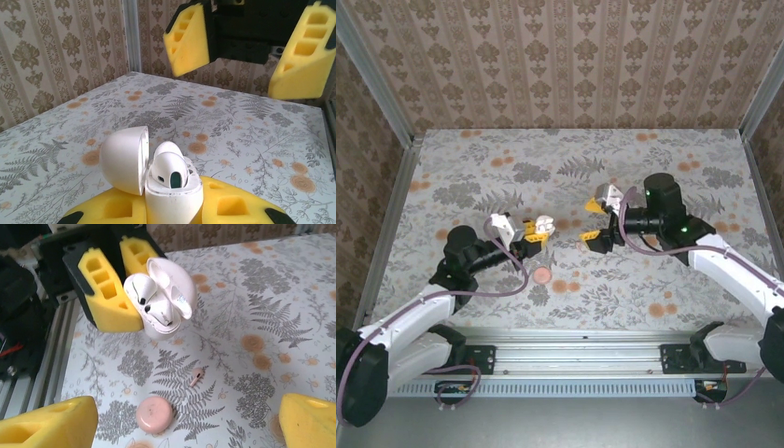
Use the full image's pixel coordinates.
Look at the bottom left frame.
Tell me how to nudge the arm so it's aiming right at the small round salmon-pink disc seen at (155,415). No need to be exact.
left 4cm and down 18cm
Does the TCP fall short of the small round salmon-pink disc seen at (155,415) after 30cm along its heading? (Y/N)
N
